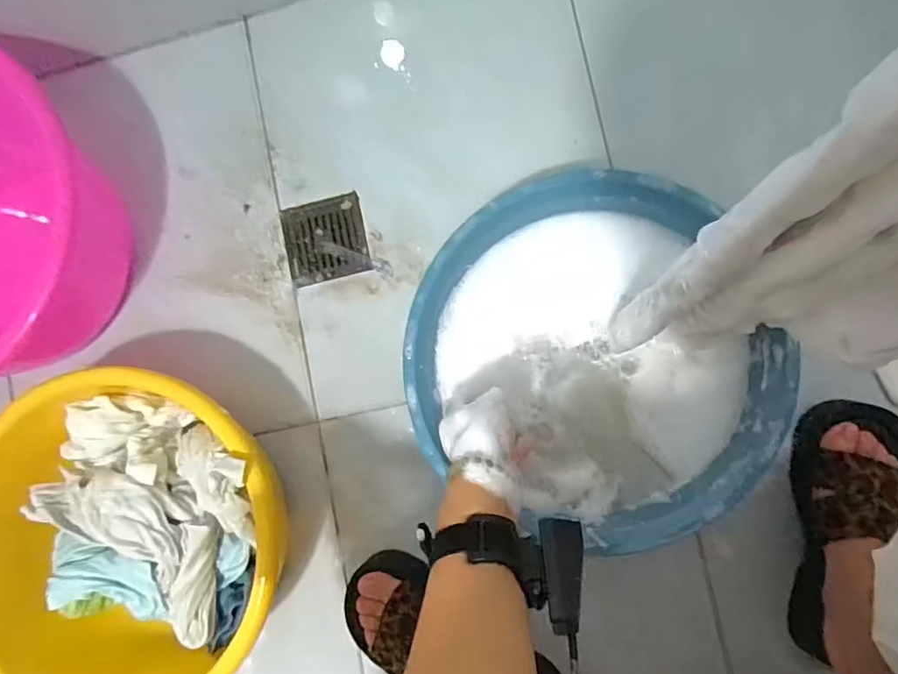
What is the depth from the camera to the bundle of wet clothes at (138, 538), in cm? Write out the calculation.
Edge pixels: (180, 405), (181, 646)
Physical size parallel to the image plane ≈ 24.9 cm
Size in the image = √((181 − 180)² + (646 − 405)²) = 241 px
Focal length ≈ 540 px
Distance = focal length × physical size / size in the image = 540 × 24.9 / 241 = 55.8 cm
